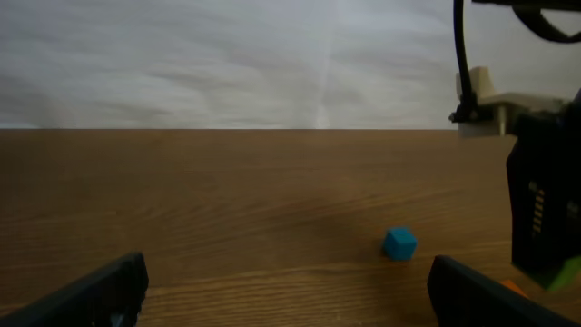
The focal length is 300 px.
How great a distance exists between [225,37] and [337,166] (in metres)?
0.315

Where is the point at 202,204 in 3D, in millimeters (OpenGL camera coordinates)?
(-111, -56, -404)

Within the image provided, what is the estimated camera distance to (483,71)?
0.719 feet

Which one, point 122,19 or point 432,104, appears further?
point 432,104

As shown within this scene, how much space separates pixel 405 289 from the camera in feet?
1.032

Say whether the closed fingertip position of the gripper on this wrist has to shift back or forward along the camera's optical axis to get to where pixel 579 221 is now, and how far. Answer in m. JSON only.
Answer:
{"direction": "forward", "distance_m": 0.072}

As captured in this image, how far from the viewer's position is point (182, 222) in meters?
0.369

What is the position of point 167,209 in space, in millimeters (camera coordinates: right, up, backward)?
(-154, -60, -389)

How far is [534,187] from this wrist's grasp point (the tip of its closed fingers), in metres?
0.180

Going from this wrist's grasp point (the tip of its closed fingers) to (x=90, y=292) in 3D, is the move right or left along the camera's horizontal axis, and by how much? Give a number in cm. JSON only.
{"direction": "left", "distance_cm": 4.9}

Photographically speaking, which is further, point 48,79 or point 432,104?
point 432,104

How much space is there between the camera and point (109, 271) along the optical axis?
82mm

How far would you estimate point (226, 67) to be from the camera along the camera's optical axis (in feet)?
1.874

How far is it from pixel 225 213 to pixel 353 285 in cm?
18.4

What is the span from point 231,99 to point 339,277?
420 millimetres

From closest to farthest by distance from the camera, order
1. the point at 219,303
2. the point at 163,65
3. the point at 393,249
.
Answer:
the point at 219,303, the point at 393,249, the point at 163,65

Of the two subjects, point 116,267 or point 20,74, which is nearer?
point 116,267

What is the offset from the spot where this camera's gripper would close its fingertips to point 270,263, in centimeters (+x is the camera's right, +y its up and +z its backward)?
(-1.6, -7.5, -23.1)

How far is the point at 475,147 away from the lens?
68.5 centimetres

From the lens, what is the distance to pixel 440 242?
1.266ft

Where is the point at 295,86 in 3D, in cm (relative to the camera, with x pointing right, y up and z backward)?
(2.4, 16.3, -62.1)

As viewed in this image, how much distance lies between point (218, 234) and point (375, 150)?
0.389m

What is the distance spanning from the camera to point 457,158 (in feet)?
2.043

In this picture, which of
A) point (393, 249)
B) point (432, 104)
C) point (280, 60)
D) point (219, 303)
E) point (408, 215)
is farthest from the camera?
point (432, 104)

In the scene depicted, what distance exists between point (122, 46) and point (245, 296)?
1.551 feet

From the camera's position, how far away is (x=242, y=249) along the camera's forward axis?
34.2cm

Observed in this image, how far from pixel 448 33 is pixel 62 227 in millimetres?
772
